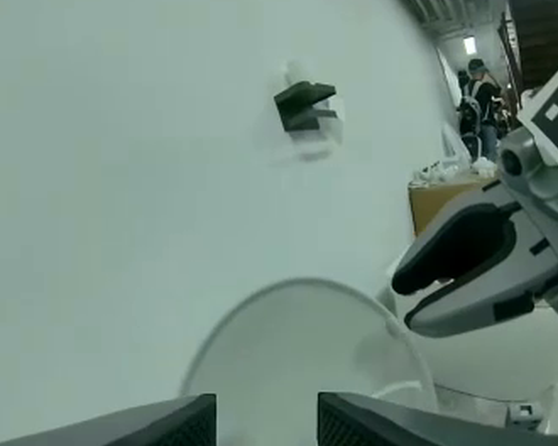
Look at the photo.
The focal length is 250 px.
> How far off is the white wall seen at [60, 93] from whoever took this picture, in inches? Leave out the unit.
12.6
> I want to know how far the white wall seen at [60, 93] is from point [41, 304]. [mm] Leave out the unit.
331
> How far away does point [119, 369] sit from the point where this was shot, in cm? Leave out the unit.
32.0
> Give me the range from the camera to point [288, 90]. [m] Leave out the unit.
0.618
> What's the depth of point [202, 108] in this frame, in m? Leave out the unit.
0.501
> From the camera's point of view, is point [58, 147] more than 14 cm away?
Yes
